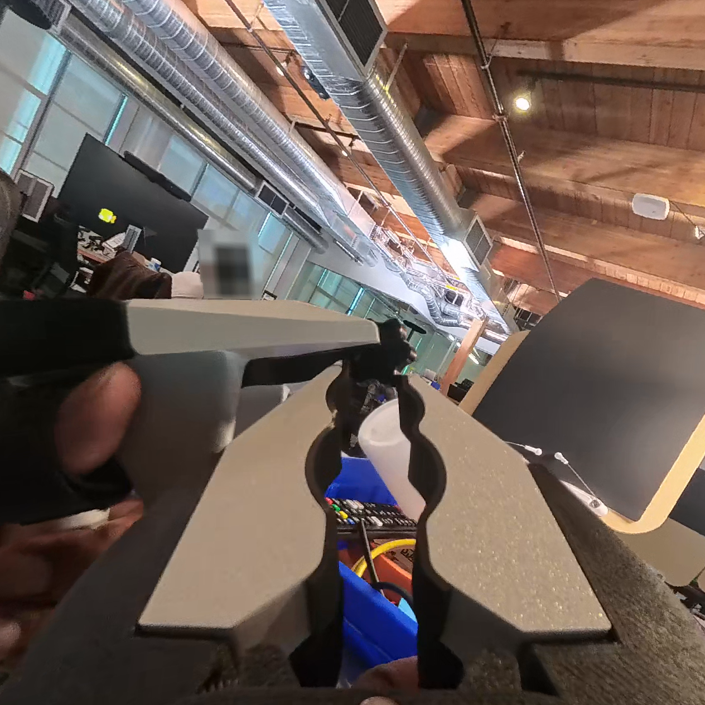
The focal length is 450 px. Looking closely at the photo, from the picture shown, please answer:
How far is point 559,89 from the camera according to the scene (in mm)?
3475

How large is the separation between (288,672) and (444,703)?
2.0cm

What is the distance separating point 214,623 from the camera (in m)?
0.06

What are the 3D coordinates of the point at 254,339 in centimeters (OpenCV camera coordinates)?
(-2.5, -0.2, 12.1)

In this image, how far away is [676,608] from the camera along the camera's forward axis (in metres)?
0.06

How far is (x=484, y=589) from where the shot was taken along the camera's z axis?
6.3cm

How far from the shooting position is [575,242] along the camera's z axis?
472.0cm

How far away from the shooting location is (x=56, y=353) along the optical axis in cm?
11.4

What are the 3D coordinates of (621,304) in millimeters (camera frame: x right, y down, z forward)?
(476, -74, 781)

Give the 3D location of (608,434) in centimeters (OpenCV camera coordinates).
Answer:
(37.7, 12.6, 62.2)

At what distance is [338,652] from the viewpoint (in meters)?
0.26

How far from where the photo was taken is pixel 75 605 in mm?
63

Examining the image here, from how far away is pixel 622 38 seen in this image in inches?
95.65
